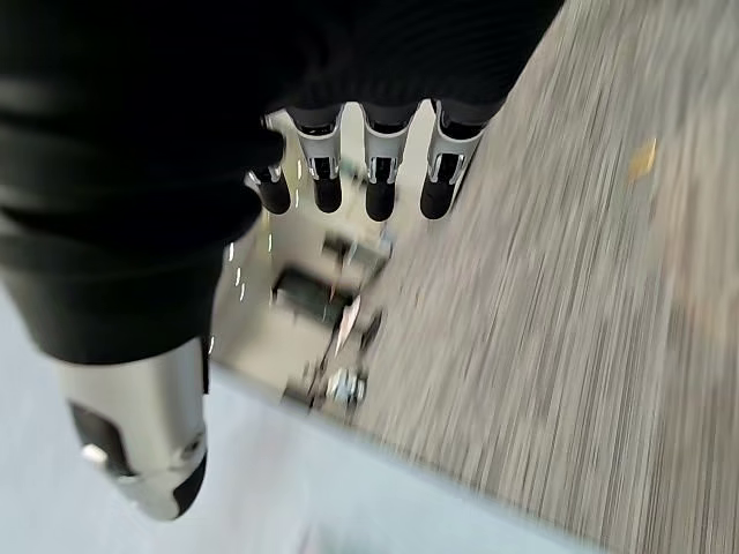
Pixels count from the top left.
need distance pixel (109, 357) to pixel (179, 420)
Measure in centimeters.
roughly 2.3cm
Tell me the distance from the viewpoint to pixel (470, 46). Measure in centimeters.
roughly 7.0cm
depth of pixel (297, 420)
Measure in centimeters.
roughly 56.9cm
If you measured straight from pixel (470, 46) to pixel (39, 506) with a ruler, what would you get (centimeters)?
roughly 67.6cm
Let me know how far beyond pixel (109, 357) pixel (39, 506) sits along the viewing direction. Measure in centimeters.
roughly 40.6cm
